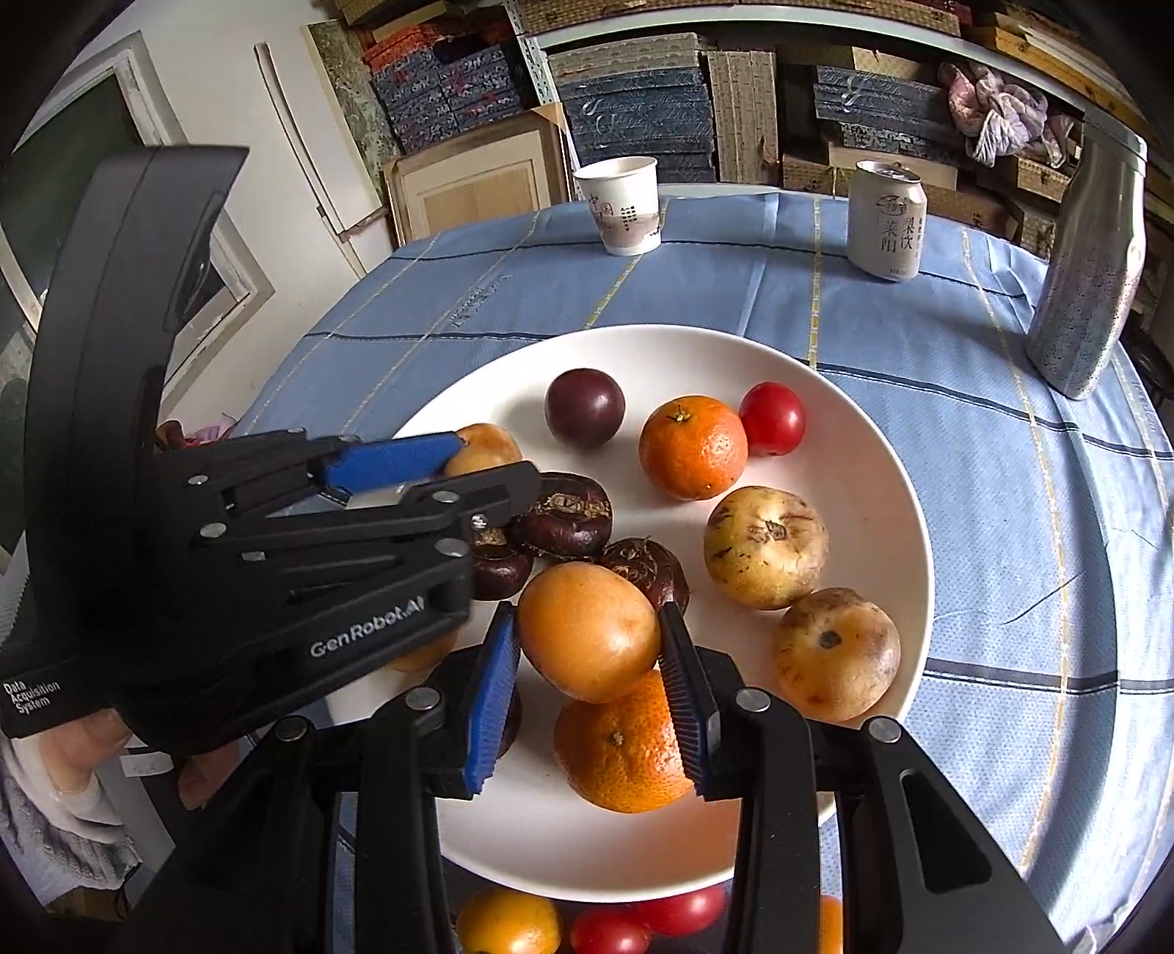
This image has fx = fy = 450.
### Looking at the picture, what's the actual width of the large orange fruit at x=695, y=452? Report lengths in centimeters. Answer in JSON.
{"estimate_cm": 4.4}

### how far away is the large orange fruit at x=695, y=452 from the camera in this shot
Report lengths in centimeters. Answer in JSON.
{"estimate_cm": 16.9}

